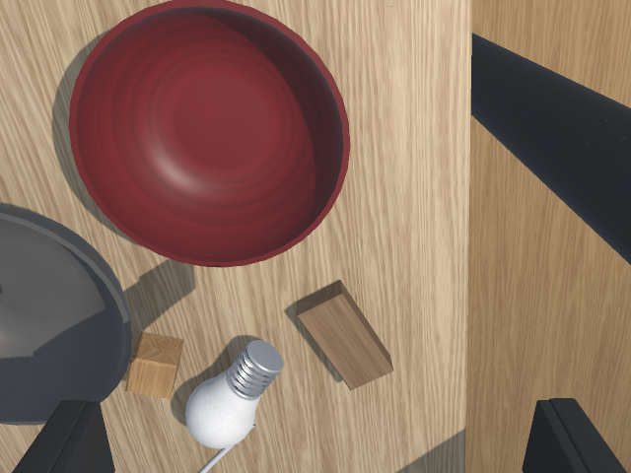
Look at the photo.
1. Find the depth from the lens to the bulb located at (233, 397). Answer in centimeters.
Approximately 32.5 centimeters.
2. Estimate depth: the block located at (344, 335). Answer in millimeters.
The depth is 328 millimeters.
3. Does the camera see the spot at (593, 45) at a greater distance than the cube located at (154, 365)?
Yes.
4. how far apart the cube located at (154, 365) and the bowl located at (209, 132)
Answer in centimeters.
It comes to 13.9 centimeters.
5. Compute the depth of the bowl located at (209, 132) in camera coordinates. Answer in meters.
It's about 0.282 meters away.
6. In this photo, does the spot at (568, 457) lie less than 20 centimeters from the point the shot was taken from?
Yes.
